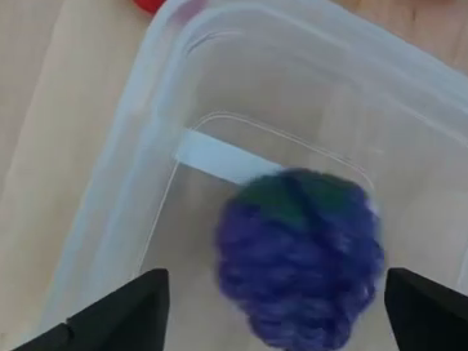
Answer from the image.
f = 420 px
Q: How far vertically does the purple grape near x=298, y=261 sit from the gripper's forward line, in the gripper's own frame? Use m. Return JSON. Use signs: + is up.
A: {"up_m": 0.003}
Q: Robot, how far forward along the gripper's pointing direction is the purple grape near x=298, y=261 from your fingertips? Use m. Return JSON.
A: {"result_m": 0.012}
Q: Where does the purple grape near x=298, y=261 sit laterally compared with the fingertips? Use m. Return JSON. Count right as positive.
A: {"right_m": 0.006}
